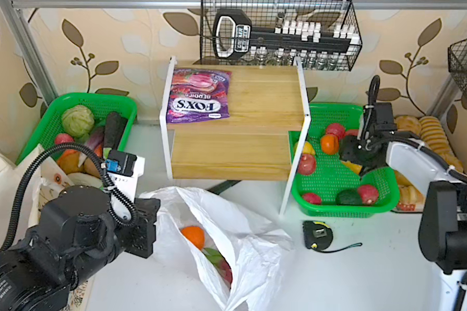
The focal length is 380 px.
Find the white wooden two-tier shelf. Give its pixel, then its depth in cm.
(216, 122), 76.8 cm
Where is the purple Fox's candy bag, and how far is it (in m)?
(194, 94), 0.788 m
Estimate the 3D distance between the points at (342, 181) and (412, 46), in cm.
41.4
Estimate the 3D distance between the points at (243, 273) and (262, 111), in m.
0.32
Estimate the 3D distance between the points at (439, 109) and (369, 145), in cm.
55.8
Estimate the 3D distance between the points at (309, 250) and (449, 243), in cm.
40.1
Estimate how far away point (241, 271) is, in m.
0.72
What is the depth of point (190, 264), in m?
0.71
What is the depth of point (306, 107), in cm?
75.9
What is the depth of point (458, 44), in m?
0.85
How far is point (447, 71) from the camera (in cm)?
91.0
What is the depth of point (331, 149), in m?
1.10
